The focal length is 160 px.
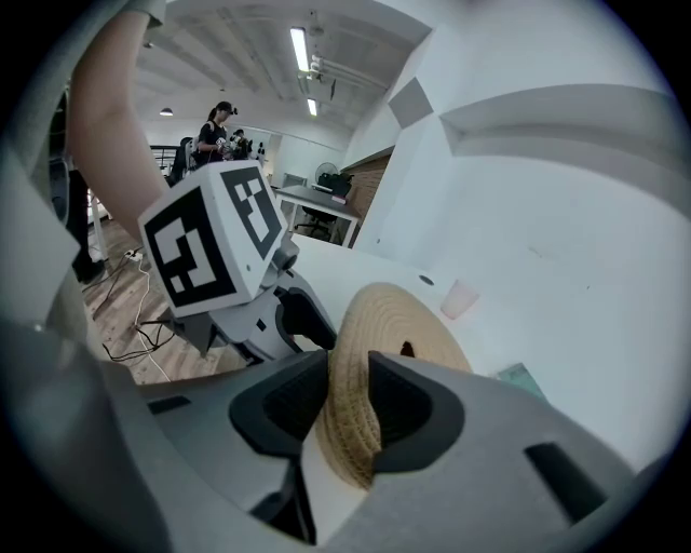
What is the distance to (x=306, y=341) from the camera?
21.8cm

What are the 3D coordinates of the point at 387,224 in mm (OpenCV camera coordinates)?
(207, -250, 821)

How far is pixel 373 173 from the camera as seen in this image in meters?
1.976

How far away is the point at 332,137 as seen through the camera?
4236 mm

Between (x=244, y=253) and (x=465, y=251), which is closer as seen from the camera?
(x=244, y=253)

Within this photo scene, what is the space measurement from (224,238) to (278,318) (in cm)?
7.9

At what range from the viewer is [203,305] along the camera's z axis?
7.0 cm

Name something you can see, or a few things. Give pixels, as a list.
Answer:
- lid (394,323)

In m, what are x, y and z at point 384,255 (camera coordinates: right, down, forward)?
(0.212, -0.093, 0.906)

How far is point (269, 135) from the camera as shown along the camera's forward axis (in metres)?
3.989

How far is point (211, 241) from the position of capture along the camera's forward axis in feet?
0.200

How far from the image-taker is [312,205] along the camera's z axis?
139.0 cm

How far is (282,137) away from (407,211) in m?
5.615

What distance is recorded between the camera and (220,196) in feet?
0.197

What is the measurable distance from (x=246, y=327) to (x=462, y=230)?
731mm

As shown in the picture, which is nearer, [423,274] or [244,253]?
[244,253]

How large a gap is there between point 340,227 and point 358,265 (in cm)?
257.9
